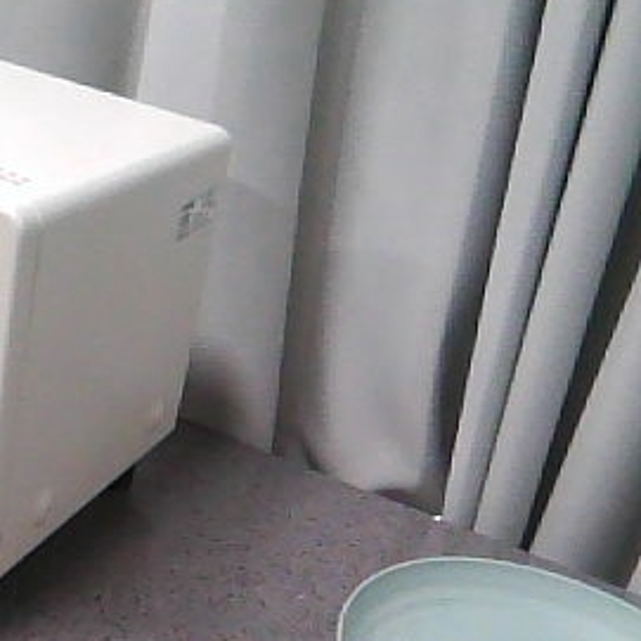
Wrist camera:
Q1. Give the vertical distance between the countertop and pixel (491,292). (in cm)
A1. 14 cm

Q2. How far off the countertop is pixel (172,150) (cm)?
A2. 21 cm

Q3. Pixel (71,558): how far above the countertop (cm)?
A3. 0 cm

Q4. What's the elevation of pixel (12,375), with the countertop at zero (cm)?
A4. 14 cm

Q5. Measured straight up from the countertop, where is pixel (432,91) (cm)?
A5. 23 cm

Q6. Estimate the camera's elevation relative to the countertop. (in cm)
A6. 34 cm

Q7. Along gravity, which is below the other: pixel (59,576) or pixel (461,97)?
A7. pixel (59,576)

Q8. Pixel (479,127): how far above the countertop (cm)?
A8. 22 cm

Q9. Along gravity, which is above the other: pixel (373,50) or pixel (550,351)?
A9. pixel (373,50)

